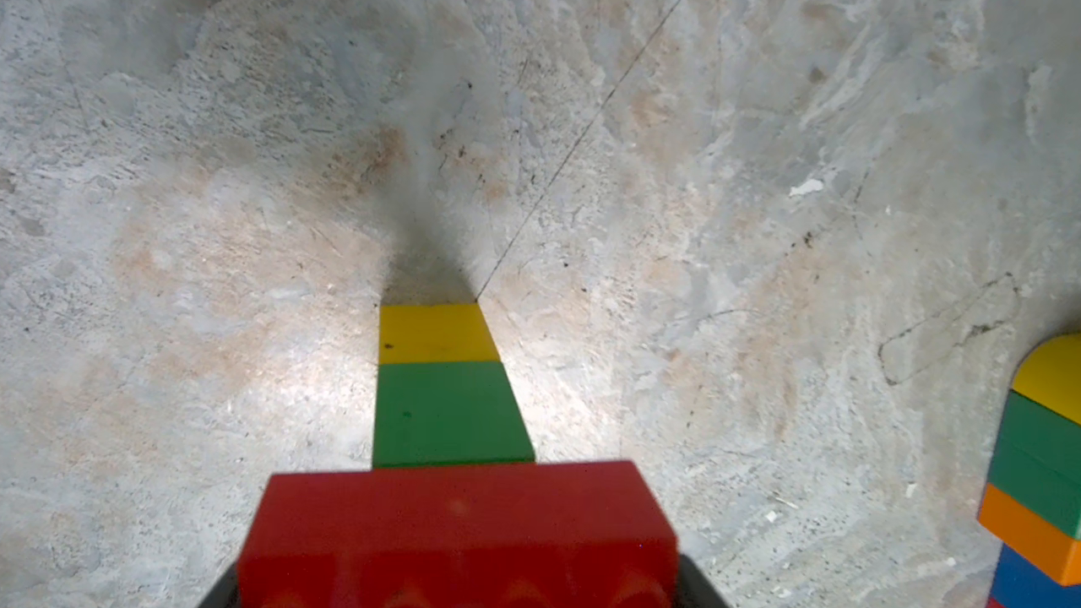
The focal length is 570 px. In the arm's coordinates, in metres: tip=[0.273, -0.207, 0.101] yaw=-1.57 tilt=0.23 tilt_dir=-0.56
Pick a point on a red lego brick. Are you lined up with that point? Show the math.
Red lego brick: at (450, 595)
Going straight down, the gripper lands at: (461, 579)
Error right in the image ≈ -0.003 m
Error up in the image ≈ 0.008 m (as if seen from straight overhead; perspective puts the point's pixel below the landing spot)
Image right, in the arm's axes = (cos(yaw), sin(yaw)) = (cos(-1.57), sin(-1.57)) = (0.001, -1.000)
Image up, in the arm's axes = (-sin(yaw), cos(yaw)) = (1.000, 0.001)
Move = error right * image right + error up * image up = -0.003 * (0.001, -1.000) + 0.008 * (1.000, 0.001) = (0.008, 0.003) m
Target = tip + move = (0.273, -0.207) + (0.008, 0.003) = (0.281, -0.204) m
Length of the move = sqrt(0.008^2 + 0.003^2) = 0.009 m
Lined up (within 0.02 m)? 0.009 < 0.02, so yes
